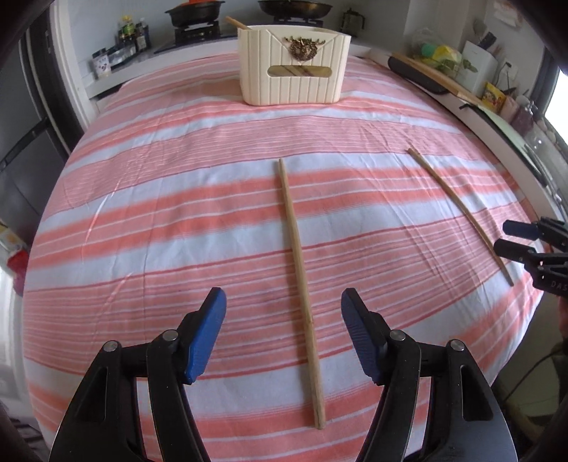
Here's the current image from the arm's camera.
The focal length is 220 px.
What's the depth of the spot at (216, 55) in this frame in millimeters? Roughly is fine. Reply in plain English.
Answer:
485 mm or so.
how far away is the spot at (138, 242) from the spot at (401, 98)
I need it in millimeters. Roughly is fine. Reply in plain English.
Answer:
Roughly 542 mm.
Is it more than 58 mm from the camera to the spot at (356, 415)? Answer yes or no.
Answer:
Yes.
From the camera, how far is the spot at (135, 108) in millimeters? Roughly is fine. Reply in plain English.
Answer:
The depth is 302 mm.
